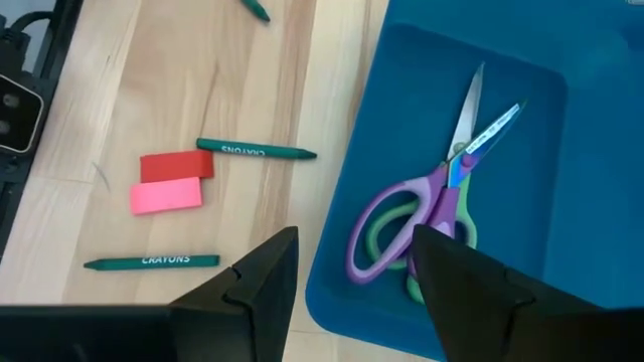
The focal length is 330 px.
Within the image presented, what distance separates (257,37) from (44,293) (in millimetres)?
235

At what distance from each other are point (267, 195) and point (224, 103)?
0.260 feet

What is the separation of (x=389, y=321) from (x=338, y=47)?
0.214 metres

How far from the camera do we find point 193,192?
9.00 inches

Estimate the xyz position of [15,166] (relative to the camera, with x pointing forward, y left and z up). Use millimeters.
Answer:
(224, 214, 11)

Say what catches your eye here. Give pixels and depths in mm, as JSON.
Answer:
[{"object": "dark blue bin", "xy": [564, 151], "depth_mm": 262}, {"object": "pink eraser", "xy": [166, 196], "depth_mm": 227}, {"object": "bare worktop", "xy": [151, 79], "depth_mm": 249}, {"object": "red eraser", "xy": [177, 165], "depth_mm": 232}]

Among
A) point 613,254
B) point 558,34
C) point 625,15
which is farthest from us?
point 558,34

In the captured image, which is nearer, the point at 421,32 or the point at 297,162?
the point at 297,162

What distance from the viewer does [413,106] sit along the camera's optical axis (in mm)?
262

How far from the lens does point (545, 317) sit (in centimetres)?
5.1

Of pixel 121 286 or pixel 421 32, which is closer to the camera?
pixel 121 286

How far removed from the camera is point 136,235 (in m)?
0.225

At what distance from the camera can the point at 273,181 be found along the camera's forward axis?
0.241 metres

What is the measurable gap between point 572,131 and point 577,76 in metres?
0.048

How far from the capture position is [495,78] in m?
0.273

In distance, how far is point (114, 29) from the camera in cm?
25.5

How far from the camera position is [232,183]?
23.8 cm

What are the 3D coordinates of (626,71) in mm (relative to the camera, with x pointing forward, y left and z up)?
(233, -217, 80)
